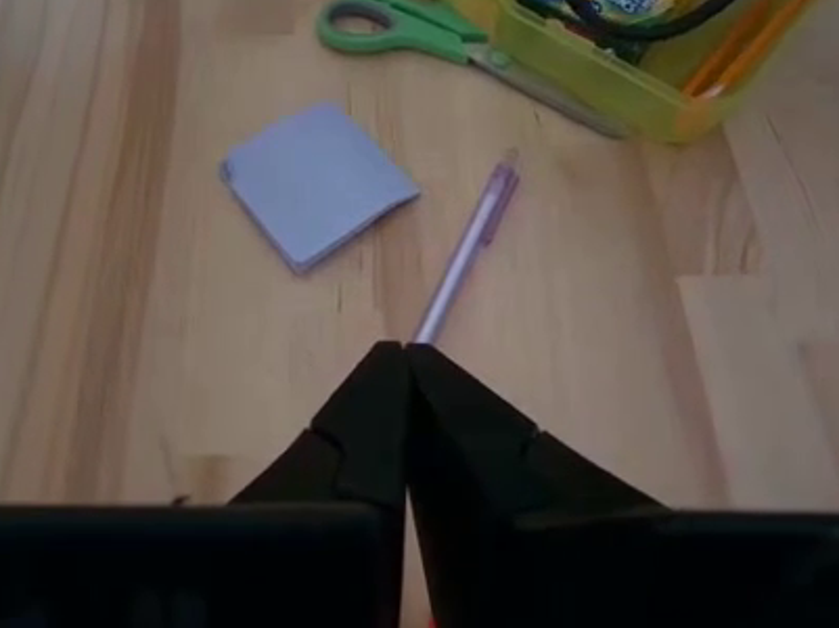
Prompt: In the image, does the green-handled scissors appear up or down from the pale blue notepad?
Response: up

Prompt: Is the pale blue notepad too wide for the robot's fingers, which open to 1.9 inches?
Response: yes

